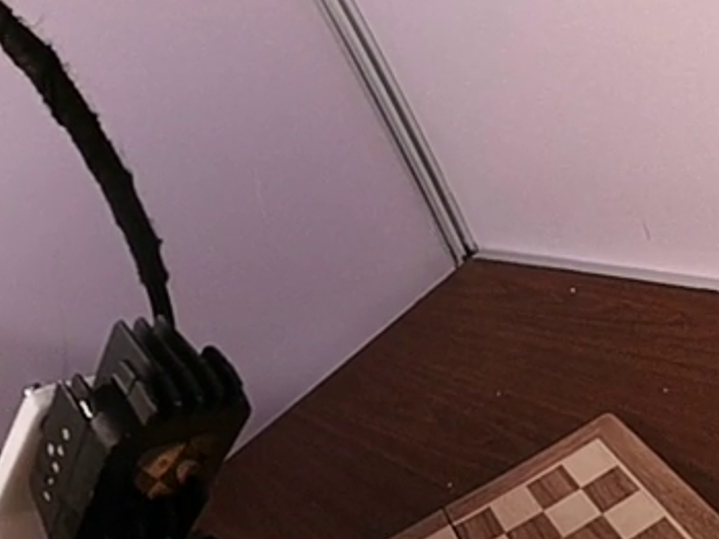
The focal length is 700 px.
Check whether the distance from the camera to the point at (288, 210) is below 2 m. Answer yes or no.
yes

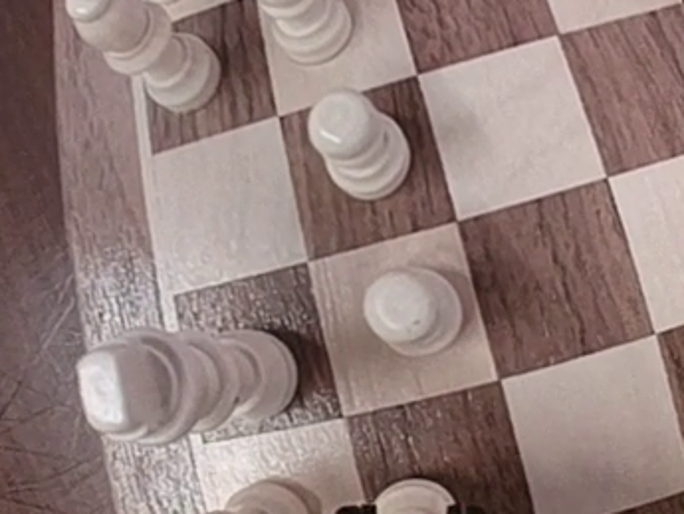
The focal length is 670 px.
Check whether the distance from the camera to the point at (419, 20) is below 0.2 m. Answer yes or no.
yes

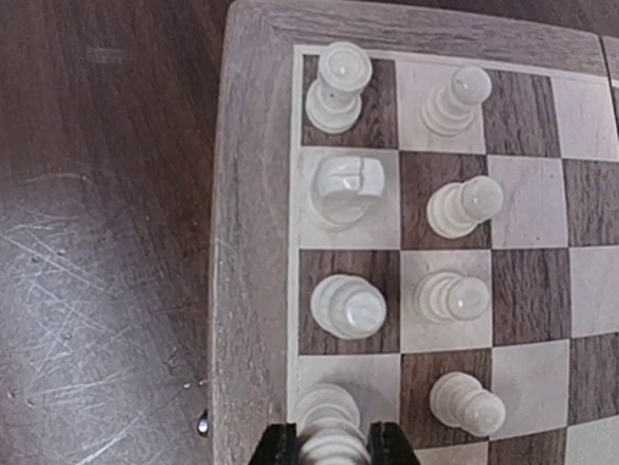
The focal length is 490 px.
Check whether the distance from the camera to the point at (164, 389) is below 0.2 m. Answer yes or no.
yes

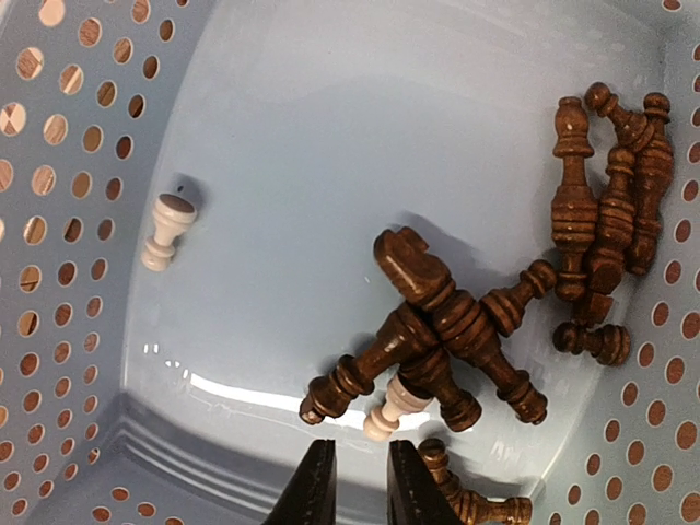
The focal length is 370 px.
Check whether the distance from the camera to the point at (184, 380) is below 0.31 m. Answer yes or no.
yes

